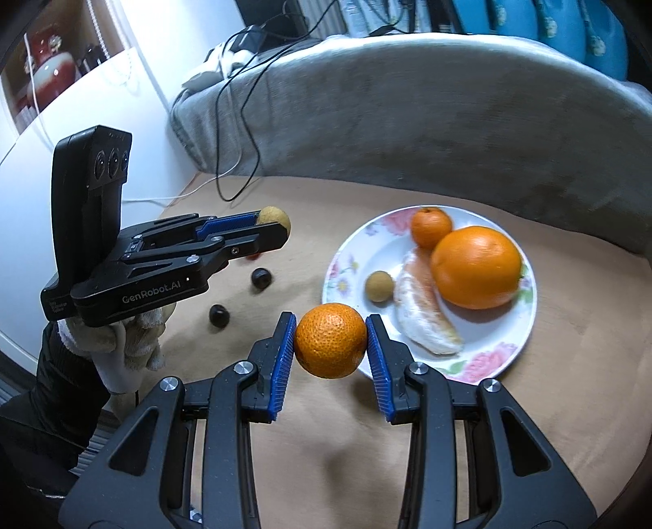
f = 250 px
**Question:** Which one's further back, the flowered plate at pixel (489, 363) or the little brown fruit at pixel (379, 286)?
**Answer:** The little brown fruit

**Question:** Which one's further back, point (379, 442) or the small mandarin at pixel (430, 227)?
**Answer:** The small mandarin at pixel (430, 227)

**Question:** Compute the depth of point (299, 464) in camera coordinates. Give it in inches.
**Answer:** 6 inches

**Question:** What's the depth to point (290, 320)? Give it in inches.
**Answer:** 4 inches

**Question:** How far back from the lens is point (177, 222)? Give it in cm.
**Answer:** 18 centimetres

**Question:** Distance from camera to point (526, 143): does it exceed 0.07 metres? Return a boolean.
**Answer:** True

